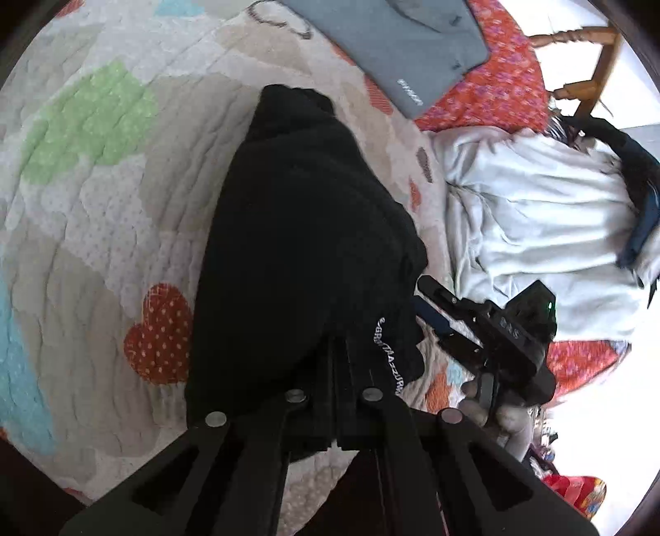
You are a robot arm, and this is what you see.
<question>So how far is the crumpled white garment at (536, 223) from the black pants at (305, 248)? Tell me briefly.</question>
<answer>My estimate is 625 mm.</answer>
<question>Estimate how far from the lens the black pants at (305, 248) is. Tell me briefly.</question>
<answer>Maybe 122 mm.</answer>
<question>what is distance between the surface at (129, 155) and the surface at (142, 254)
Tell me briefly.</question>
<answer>Best guess: 57 mm.</answer>
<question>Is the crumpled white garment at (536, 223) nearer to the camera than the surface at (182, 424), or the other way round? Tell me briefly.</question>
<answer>The surface at (182, 424) is in front.</answer>
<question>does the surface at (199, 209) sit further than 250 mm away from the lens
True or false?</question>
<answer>False.</answer>
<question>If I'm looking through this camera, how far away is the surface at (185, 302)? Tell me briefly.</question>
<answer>109 mm, roughly.</answer>
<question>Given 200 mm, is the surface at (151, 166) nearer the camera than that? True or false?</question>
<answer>True.</answer>
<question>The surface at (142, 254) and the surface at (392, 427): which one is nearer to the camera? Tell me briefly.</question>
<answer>The surface at (392, 427), by the look of it.</answer>
